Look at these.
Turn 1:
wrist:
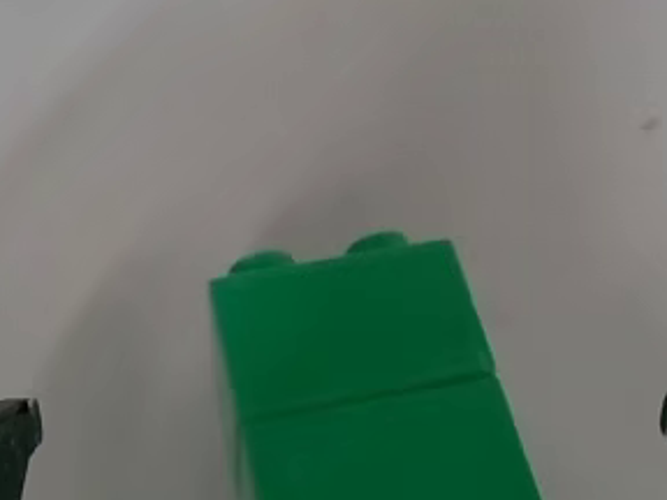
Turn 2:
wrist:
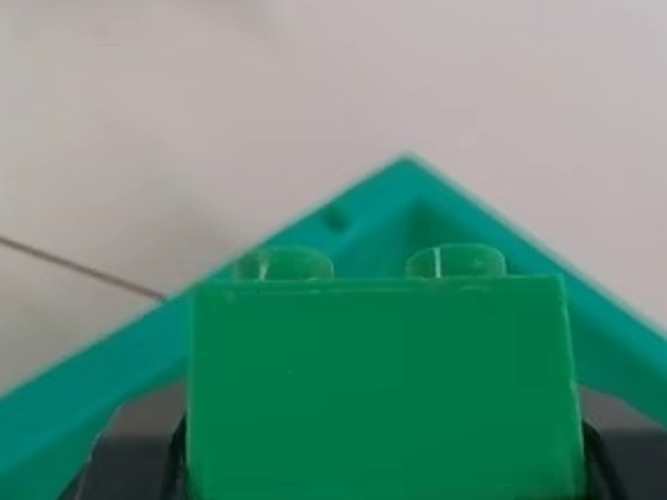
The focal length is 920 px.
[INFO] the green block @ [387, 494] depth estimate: 7 centimeters
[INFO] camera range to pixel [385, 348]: 8 centimeters
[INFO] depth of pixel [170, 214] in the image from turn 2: 31 centimeters
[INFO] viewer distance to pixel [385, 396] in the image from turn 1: 11 centimeters
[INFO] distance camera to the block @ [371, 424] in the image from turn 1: 11 centimeters
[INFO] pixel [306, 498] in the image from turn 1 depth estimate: 10 centimeters
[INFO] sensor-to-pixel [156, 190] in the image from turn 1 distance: 15 centimeters
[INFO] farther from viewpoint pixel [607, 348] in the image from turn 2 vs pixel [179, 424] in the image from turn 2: pixel [607, 348] in the image from turn 2
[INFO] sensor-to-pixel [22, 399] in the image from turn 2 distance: 13 centimeters
